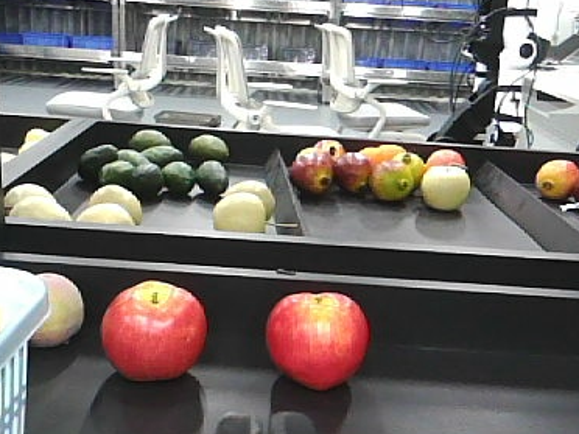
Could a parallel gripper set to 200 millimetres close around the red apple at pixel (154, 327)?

yes

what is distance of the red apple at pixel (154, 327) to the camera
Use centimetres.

about 69.3 centimetres

